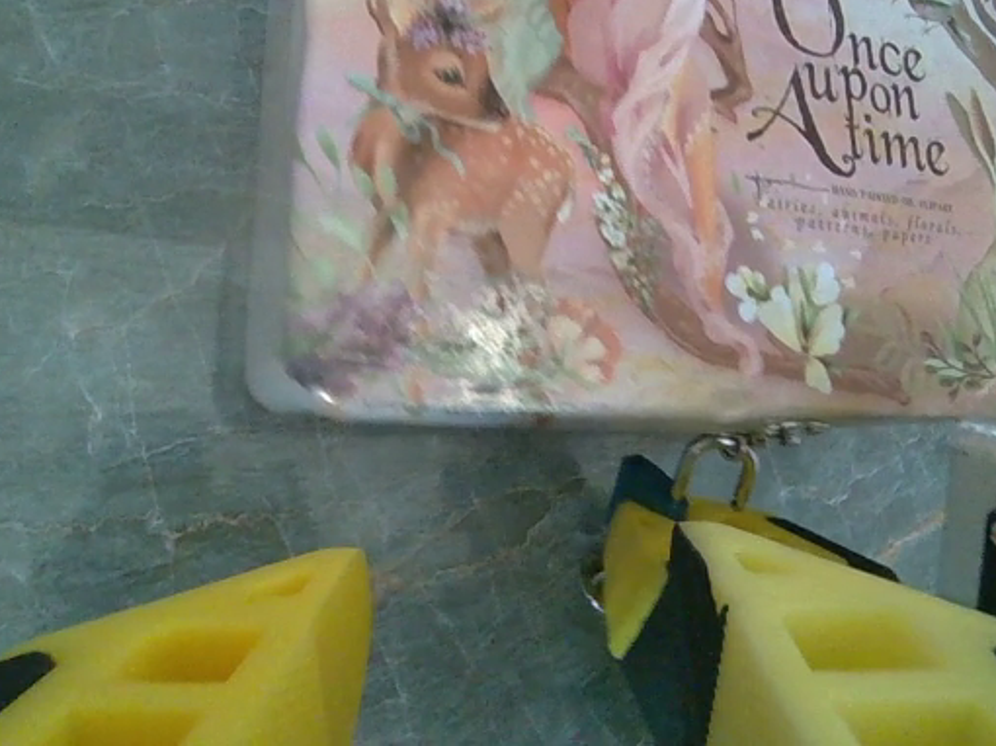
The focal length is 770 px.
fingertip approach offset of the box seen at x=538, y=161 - 9 cm
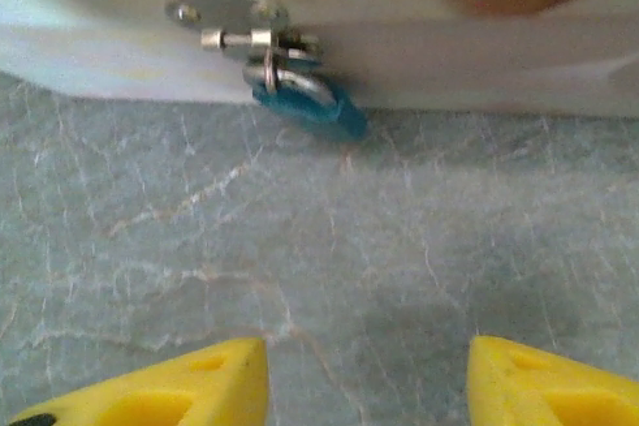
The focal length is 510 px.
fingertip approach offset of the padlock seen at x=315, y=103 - 5 cm
